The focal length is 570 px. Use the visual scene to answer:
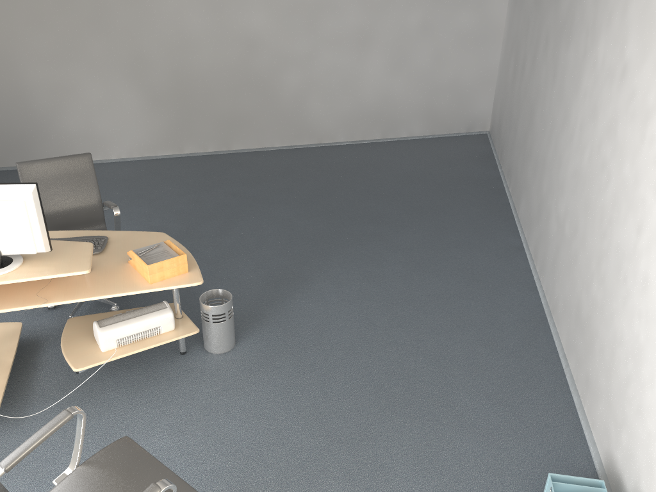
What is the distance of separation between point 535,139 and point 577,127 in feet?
4.49

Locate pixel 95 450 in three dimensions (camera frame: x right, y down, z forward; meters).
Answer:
(-1.22, 1.07, 2.97)

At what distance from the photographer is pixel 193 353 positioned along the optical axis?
12.2 ft

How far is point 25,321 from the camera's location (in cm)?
400

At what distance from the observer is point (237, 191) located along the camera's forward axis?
6.29 metres

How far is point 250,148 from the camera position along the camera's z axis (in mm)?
7594

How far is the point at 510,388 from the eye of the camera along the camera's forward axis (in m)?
3.46

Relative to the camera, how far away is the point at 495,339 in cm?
391

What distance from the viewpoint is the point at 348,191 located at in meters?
6.35

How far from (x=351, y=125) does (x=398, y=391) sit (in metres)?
5.15

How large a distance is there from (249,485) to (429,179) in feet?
15.4

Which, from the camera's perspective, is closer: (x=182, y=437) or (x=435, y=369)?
(x=182, y=437)

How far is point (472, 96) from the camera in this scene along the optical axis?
8275mm

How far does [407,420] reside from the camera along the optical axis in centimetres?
321

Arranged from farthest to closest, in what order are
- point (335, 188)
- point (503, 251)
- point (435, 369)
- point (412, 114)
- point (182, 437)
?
point (412, 114) > point (335, 188) > point (503, 251) > point (435, 369) > point (182, 437)

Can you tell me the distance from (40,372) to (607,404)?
327cm

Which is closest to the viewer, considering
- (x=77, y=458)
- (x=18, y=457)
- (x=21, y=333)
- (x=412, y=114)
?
(x=18, y=457)

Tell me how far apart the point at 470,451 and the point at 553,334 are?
1.33 meters

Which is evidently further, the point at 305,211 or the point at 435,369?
the point at 305,211

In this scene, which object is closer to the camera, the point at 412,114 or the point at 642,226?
the point at 642,226

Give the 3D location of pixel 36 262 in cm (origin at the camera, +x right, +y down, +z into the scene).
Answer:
(-151, 8, 294)

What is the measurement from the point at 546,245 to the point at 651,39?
2000 mm

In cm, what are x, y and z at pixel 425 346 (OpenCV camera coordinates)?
(66, 68, 382)
